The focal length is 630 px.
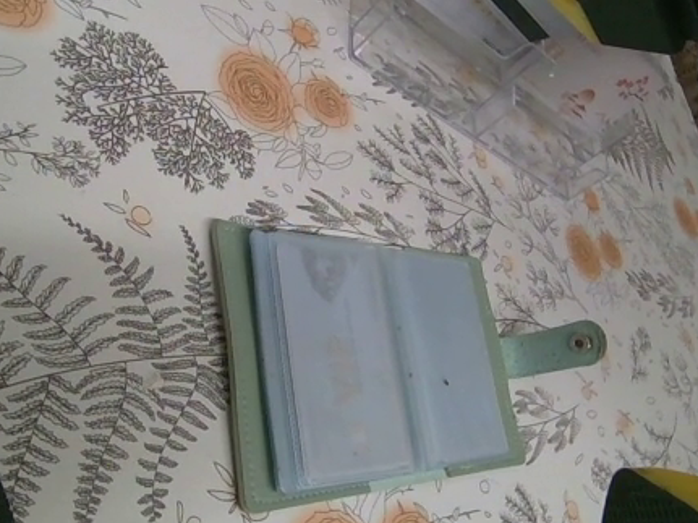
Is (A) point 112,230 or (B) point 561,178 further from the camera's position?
(B) point 561,178

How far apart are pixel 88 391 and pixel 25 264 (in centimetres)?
4.3

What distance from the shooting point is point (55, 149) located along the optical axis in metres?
0.202

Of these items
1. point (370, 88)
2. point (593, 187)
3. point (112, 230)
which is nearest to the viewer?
point (112, 230)

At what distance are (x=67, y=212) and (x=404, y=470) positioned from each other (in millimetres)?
156

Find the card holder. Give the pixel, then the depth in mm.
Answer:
[378, 366], 255 mm

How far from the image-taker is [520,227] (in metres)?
0.390

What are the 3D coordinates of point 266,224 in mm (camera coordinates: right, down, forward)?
(-34, -15, 254)

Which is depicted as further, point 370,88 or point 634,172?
point 634,172

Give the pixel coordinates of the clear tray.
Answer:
(483, 59)

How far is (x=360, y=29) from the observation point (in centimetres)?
34.6

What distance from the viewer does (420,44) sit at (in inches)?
14.20

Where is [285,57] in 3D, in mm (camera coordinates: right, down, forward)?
(-30, -96, 297)

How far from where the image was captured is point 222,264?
0.227 metres

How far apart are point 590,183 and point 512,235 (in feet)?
0.420

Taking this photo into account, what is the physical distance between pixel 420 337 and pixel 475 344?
4.0 centimetres

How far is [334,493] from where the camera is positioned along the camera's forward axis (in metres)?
0.227

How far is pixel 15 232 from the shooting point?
184mm

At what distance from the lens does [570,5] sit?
0.302m
